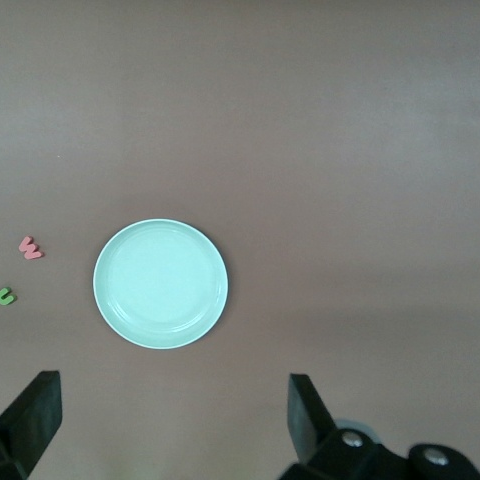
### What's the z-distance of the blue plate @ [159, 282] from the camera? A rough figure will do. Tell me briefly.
Measured from the camera, the blue plate @ [159, 282] is 59 centimetres away.

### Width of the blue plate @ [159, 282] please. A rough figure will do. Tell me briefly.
The physical width of the blue plate @ [159, 282] comes out to 20 centimetres.

